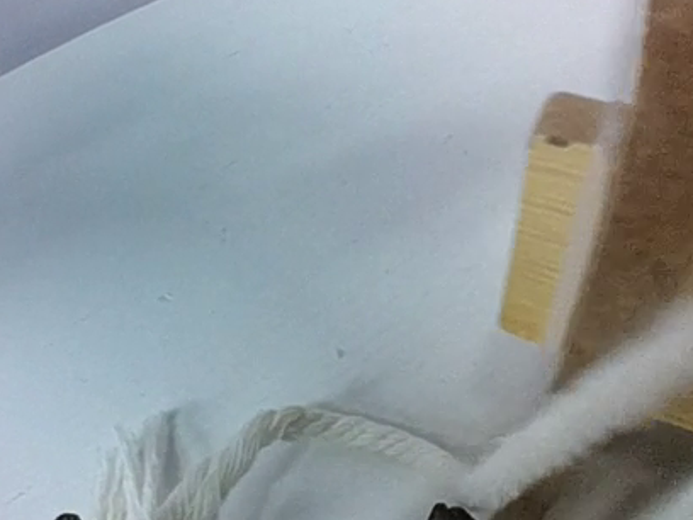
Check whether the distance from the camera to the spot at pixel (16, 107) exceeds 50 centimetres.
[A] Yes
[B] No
B
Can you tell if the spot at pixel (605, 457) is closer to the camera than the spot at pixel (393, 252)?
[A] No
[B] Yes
B
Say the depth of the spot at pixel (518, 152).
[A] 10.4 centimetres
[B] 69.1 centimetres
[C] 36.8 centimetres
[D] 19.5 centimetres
D
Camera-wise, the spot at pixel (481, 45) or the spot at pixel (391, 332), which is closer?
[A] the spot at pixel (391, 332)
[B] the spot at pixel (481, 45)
A
